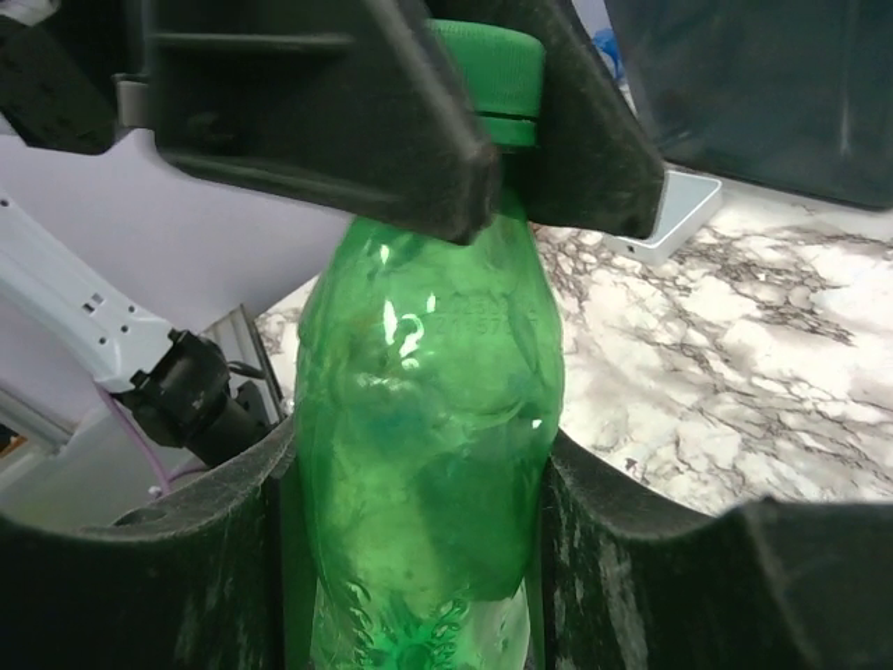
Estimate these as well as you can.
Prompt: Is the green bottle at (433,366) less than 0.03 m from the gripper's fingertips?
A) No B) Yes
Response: A

